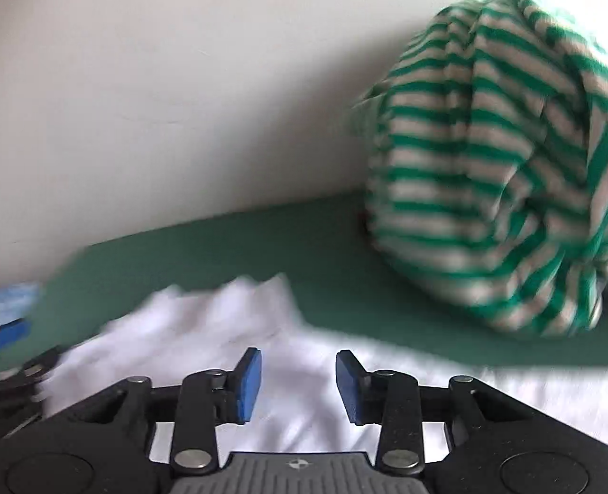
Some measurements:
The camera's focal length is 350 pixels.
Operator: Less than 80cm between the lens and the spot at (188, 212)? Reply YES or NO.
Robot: YES
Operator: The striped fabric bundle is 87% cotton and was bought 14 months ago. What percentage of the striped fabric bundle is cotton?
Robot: 87%
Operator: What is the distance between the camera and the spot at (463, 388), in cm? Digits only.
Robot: 8.1
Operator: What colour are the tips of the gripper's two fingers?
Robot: The tips of the gripper's fingers are blue.
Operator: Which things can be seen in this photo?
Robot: In view are a two-fingered gripper, a bundle of striped fabric, a crumpled piece of cloth, a flat surface and a wall.
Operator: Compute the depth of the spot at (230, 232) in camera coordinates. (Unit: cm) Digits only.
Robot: 39.8
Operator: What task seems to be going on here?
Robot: The gripper seems to be handling cloth, perhaps to fold, sort or spread it out.
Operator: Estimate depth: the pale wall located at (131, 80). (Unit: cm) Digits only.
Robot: 32.5
